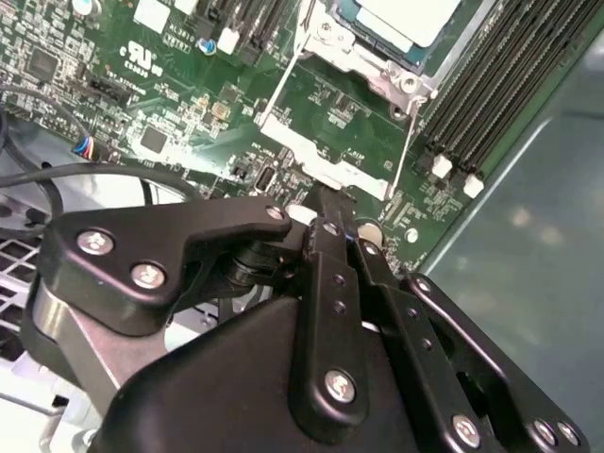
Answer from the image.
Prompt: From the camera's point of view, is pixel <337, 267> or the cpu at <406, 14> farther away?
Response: The cpu at <406, 14>.

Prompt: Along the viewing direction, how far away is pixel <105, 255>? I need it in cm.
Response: 6.7 cm.

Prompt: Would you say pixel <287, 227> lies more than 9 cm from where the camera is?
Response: Yep.

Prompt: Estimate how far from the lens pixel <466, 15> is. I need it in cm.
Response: 17.2 cm.

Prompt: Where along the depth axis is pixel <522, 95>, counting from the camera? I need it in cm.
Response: 18.6 cm.

